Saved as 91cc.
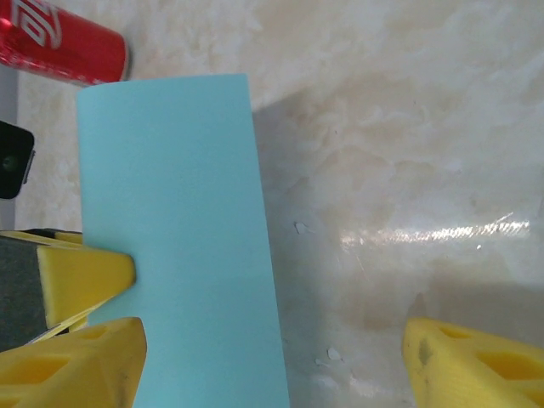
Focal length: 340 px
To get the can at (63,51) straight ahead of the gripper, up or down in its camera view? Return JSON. {"answer": "up"}
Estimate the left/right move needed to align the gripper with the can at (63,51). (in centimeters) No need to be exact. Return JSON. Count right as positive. {"right_cm": -19}
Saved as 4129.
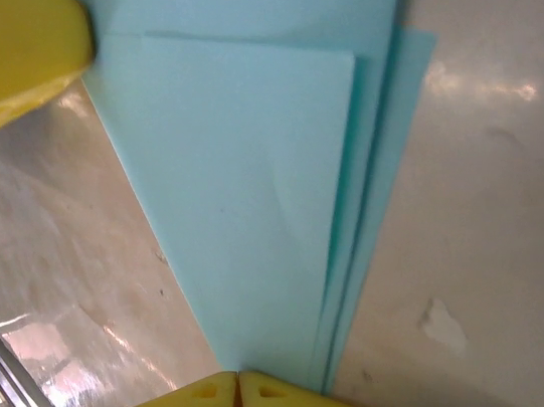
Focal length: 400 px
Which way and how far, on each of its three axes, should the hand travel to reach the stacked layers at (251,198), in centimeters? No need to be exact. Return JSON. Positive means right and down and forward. {"right_cm": 0, "down_cm": -5, "forward_cm": 1}
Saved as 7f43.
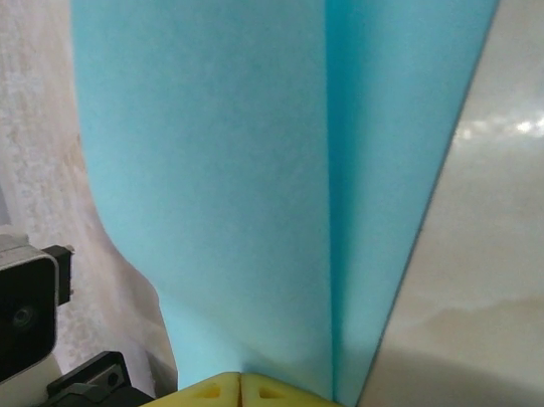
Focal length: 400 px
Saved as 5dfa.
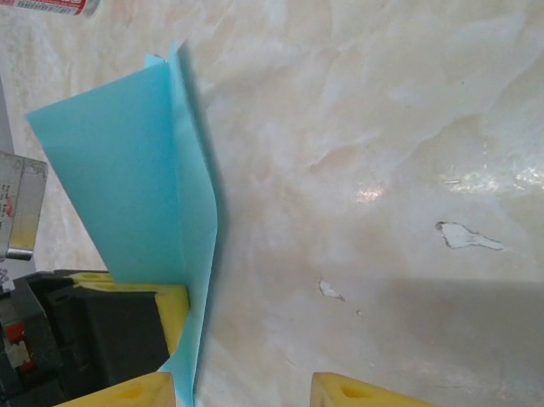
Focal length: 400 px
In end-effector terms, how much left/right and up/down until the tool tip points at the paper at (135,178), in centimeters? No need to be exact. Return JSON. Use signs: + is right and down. {"right_cm": -5, "down_cm": -2}
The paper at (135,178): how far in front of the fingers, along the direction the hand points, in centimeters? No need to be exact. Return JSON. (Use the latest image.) {"answer_cm": 12}
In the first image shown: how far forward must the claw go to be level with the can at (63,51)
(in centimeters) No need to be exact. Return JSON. {"answer_cm": 27}
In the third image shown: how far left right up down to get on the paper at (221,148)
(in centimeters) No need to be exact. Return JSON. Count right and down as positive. {"right_cm": 0, "down_cm": -6}
